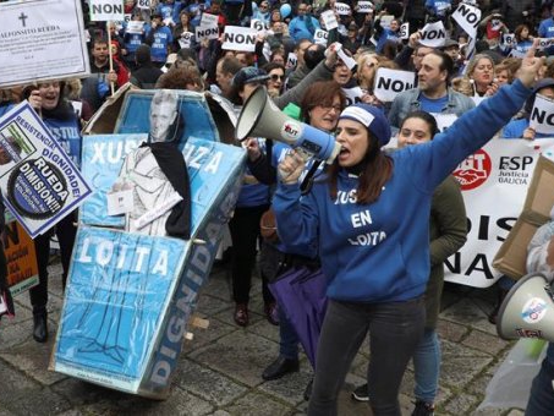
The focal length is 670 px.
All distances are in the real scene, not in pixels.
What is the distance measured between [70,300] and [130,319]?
1.52ft

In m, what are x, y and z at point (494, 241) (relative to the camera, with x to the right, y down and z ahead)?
(1.80, 0.28, 5.63)

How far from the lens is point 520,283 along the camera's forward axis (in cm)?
229

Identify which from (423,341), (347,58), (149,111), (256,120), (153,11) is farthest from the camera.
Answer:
(153,11)

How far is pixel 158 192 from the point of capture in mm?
4220

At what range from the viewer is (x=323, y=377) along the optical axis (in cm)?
308

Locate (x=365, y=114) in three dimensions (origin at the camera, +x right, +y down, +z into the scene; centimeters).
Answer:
(38, -40, 289)

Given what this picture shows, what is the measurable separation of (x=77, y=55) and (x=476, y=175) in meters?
3.33

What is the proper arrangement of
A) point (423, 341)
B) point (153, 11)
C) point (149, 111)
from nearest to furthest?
point (423, 341)
point (149, 111)
point (153, 11)

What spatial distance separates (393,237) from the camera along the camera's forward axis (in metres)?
2.91

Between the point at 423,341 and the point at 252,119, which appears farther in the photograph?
the point at 423,341

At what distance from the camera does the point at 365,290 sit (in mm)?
2910

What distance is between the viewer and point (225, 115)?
468 centimetres

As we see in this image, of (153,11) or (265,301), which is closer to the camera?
(265,301)

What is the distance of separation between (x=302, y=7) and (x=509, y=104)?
45.7 feet

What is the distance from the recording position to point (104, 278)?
13.4ft

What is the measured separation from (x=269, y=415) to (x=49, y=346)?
6.03 feet

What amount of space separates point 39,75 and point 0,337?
198cm

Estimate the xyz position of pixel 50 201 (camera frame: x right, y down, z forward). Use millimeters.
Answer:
(-1424, -42, 4170)

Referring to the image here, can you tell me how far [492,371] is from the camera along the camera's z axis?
4.59 meters

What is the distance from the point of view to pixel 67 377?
4.39 m

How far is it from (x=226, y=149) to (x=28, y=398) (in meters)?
2.00

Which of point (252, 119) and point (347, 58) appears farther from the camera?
point (347, 58)
